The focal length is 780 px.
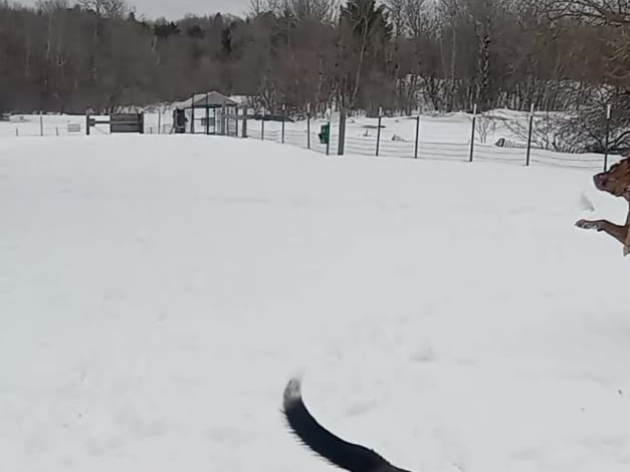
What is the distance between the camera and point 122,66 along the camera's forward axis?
236 ft

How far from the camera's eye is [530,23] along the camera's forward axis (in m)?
24.8

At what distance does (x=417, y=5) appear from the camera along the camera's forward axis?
69157mm

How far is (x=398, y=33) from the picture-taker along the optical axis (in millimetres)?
68470

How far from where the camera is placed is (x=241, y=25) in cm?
8000

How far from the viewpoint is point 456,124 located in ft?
151

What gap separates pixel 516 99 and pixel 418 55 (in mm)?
10643

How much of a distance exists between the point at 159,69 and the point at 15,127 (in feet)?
94.0

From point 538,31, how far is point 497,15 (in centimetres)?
3124

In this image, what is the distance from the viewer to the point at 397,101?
6374 centimetres

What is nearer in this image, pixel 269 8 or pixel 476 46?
pixel 476 46

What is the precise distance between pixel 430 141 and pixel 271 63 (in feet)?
102

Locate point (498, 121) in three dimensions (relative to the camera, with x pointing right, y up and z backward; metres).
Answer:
(9.57, 5.96, -40.86)

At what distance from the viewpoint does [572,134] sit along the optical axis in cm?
2725

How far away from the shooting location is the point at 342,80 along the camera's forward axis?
2417 inches

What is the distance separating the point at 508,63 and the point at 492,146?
3010 centimetres

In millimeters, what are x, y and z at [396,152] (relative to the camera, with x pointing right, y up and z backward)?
(2769, 2833, -26651)

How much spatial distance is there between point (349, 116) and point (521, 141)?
25.7m

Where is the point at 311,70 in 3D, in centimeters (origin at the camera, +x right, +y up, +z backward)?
(-22, 1259, -6039)
